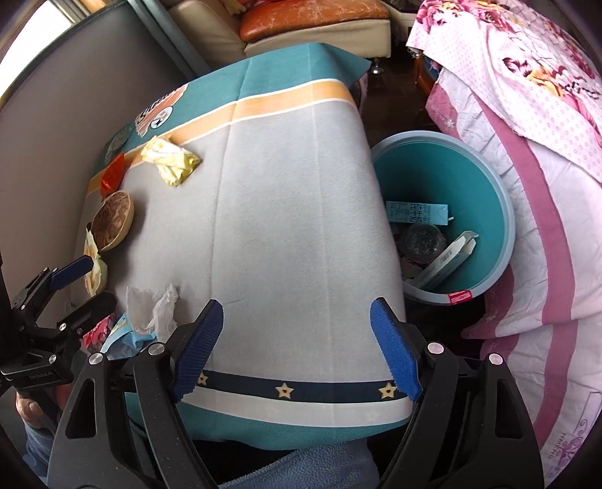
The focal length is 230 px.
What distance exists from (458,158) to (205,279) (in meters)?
0.376

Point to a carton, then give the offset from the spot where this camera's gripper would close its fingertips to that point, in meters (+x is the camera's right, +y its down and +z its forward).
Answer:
[416,213], offset (0.208, -0.087, 0.239)

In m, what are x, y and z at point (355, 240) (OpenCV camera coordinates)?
(0.051, -0.001, 0.199)

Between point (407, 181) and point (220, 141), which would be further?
point (407, 181)

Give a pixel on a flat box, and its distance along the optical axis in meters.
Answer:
(448, 260), 0.286 meters

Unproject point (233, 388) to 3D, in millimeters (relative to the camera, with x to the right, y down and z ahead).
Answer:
(-62, 142, 187)

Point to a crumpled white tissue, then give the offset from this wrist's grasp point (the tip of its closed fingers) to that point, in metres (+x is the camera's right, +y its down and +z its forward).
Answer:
(151,309), offset (-0.161, 0.037, 0.080)

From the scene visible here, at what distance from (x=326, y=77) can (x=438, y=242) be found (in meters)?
0.303

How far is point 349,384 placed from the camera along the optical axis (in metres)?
0.165

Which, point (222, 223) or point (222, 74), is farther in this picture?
point (222, 74)

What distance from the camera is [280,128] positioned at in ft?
0.849

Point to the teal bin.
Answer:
(504, 211)

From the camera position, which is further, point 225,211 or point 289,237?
point 225,211

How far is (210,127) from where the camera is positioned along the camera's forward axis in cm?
29.9

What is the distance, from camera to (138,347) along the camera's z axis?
0.214m

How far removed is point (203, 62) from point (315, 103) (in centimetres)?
81.7

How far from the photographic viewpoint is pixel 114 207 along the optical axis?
299 millimetres

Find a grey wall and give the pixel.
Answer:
[75, 94]

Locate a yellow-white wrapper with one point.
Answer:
(171, 160)

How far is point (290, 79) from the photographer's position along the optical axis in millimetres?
289

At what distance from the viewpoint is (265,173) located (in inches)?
9.61

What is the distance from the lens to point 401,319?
0.173 m

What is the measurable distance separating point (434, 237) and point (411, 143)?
152 millimetres
